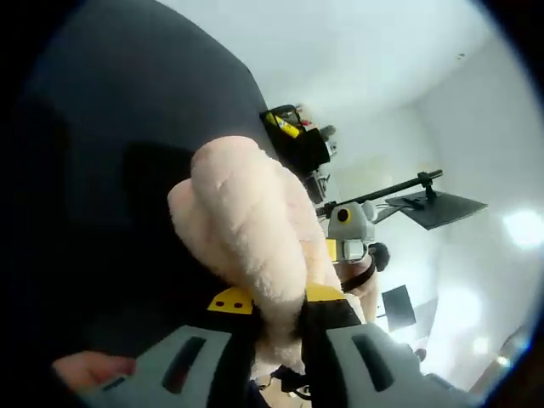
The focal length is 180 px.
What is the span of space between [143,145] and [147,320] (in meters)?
0.126

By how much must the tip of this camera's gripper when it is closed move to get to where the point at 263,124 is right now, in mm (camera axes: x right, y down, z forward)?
(-31, -271, 336)

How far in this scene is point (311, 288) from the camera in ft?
0.307

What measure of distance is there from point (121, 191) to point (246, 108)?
0.365 meters

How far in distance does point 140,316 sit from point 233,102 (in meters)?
0.363

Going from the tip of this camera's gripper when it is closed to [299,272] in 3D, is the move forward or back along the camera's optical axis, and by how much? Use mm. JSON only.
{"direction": "back", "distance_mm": 37}

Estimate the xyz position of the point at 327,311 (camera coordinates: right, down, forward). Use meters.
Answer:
(0.024, 0.051, 0.073)

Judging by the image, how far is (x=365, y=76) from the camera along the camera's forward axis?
0.602m

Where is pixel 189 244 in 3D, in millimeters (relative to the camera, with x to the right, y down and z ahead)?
(-50, 23, 94)

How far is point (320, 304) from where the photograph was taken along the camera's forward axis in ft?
0.258

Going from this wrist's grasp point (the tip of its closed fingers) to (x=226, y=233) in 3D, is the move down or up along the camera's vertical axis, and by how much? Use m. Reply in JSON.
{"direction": "up", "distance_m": 0.037}

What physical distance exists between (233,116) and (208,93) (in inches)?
2.71

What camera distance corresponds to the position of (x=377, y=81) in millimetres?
651

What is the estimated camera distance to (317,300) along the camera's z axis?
0.269 ft

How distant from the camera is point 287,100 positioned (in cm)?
72.4

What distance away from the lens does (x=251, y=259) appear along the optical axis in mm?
82

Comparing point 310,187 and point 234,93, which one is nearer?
point 234,93

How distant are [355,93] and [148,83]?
1009mm

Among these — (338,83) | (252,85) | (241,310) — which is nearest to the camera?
(241,310)

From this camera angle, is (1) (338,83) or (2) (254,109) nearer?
(2) (254,109)

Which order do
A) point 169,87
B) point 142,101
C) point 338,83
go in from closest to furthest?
point 142,101 < point 169,87 < point 338,83

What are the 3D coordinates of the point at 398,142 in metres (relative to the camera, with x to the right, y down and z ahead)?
(1.434, -0.737, 1.679)

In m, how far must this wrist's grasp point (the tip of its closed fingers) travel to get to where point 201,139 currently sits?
0.163

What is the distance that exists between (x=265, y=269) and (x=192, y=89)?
0.244 m

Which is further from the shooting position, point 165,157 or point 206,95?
point 206,95

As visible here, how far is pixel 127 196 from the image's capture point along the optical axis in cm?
9.0

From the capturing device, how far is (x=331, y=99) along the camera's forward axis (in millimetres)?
811
